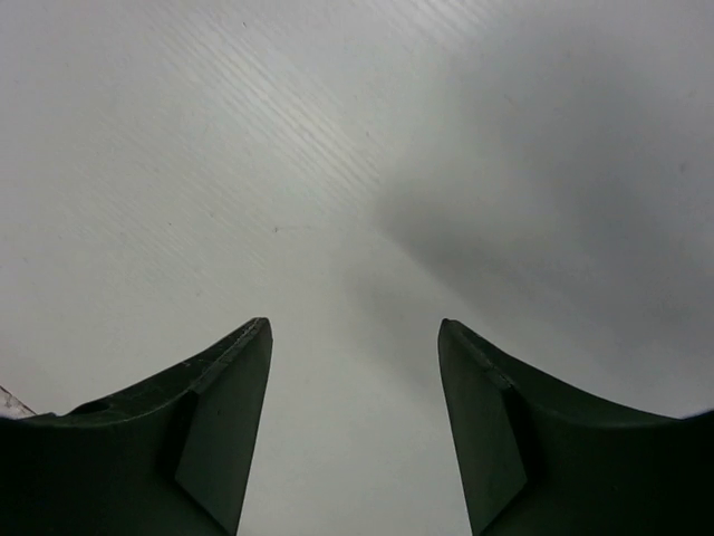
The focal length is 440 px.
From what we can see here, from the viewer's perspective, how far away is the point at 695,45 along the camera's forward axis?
14.3 cm

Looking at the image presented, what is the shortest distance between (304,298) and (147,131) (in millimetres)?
112

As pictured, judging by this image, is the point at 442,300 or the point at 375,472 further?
the point at 375,472

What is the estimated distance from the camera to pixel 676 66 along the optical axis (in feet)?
0.483

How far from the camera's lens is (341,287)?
0.221 metres

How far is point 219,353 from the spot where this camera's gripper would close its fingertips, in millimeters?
53

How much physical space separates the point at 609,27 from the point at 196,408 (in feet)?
0.562

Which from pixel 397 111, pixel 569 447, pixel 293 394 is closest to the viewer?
pixel 569 447

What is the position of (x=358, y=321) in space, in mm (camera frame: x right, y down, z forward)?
(3, 28, 227)

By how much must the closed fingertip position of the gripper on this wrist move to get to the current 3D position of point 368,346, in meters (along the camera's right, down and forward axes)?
(0.008, 0.022, 0.084)

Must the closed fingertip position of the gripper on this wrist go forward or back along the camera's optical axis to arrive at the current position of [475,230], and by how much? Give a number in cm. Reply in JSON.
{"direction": "forward", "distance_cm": 4.1}

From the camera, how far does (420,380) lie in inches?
9.20

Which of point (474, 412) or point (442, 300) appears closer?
point (474, 412)

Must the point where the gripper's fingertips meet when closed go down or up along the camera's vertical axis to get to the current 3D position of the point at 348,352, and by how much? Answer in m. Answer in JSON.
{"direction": "down", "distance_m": 0.026}

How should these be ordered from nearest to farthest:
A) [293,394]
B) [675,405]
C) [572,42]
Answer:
[572,42] → [675,405] → [293,394]

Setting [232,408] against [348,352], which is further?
[348,352]

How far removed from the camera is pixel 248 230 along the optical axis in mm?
221

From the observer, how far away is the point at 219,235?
0.746ft

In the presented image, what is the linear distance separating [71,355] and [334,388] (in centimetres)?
19.5

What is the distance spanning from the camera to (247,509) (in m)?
0.330

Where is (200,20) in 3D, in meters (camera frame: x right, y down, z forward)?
(-0.064, -0.103, 0.182)

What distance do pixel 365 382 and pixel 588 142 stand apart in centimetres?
16.0

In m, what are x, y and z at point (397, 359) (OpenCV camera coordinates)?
(0.024, 0.049, 0.232)

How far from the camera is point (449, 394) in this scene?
133mm

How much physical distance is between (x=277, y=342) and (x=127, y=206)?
0.110 metres

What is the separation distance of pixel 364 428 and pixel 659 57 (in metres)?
0.224

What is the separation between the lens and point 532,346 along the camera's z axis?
0.681 feet
